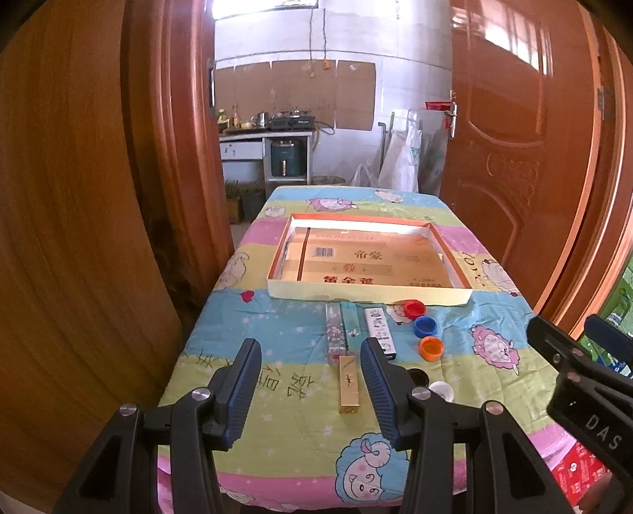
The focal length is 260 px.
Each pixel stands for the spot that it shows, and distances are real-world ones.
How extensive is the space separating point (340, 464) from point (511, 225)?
2.833 ft

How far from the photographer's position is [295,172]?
1923 millimetres

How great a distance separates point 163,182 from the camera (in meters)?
0.273

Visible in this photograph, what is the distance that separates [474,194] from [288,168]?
139.0cm

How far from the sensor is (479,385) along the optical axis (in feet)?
0.746

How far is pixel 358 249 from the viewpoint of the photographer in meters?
0.459

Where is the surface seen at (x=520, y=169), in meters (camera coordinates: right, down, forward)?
(0.654, -0.299, 0.601)

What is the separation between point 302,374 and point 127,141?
353mm

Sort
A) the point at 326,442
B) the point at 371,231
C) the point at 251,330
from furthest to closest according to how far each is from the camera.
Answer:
the point at 371,231 → the point at 251,330 → the point at 326,442

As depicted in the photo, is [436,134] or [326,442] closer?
[326,442]

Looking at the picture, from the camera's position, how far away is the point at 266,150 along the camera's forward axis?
5.836ft

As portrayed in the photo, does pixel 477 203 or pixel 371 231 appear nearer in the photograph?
pixel 371 231

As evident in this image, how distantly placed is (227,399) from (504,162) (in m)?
0.996

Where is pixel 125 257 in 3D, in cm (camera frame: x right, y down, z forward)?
(-18.2, -0.4, 19.6)

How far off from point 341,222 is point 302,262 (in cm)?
15.4

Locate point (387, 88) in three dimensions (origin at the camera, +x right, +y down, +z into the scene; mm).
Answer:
(622, -1502, 1863)

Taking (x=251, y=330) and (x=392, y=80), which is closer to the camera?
(x=251, y=330)

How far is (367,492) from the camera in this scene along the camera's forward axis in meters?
0.145

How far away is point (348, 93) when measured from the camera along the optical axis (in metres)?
1.910

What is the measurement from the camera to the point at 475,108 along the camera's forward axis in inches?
31.14

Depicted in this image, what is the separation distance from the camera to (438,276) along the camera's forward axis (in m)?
0.402

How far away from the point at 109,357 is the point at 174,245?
18.4 cm

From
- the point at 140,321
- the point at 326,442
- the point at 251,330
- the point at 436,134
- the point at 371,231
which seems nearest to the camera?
the point at 326,442
